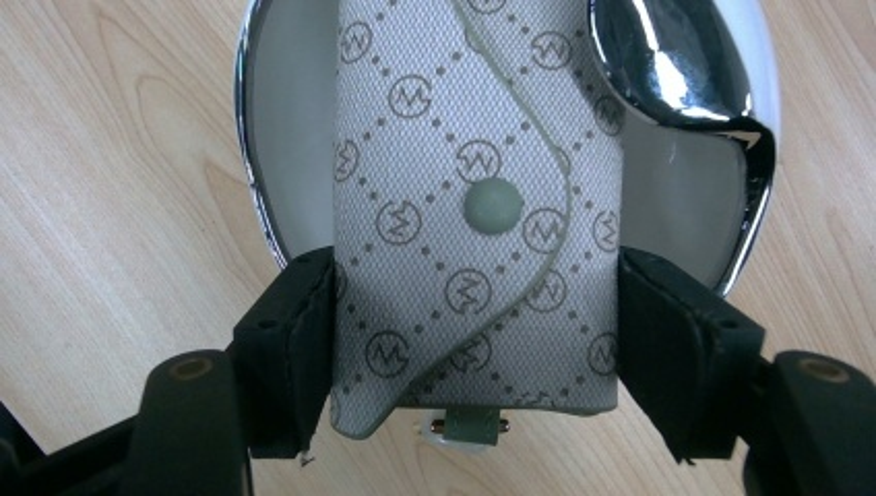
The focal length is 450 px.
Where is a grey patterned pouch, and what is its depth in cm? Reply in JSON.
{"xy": [476, 207], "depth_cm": 8.2}
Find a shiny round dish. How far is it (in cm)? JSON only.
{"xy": [761, 133], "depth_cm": 8.4}
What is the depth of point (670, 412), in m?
0.073
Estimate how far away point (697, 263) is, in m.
0.103
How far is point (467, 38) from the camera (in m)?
0.082
